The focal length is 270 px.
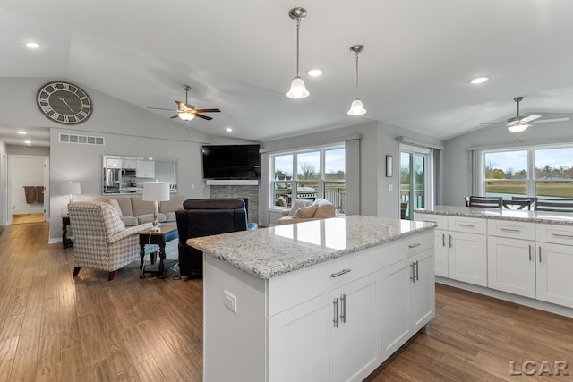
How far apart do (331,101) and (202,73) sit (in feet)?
6.75

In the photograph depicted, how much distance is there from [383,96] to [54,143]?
6.42m

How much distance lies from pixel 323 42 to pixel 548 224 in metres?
2.58

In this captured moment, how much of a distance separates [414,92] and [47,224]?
32.7ft

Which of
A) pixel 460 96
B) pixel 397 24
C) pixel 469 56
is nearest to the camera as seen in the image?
pixel 397 24

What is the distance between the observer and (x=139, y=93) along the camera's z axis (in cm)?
556

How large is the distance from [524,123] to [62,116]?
858 cm

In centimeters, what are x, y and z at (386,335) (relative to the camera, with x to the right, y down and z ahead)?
(64, 92, 170)

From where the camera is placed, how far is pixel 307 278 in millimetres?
1216

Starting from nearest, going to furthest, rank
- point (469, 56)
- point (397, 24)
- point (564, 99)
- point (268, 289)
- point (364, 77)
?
1. point (268, 289)
2. point (397, 24)
3. point (469, 56)
4. point (364, 77)
5. point (564, 99)

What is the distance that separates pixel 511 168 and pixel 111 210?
26.7 feet

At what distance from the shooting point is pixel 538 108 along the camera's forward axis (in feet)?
18.0

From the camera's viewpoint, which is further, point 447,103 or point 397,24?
point 447,103

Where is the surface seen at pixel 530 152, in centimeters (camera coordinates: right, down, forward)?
(554, -87, 605)

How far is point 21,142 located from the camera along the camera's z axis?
733 centimetres

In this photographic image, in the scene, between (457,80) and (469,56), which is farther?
(457,80)

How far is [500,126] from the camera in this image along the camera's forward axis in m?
6.32

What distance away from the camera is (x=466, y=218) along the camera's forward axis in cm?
287

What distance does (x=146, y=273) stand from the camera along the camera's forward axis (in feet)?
11.5

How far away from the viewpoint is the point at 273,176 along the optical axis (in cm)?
753

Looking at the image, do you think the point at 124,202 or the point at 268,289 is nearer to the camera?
the point at 268,289

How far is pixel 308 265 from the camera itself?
1198mm

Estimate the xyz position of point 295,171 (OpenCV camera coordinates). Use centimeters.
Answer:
(22, -52, 698)
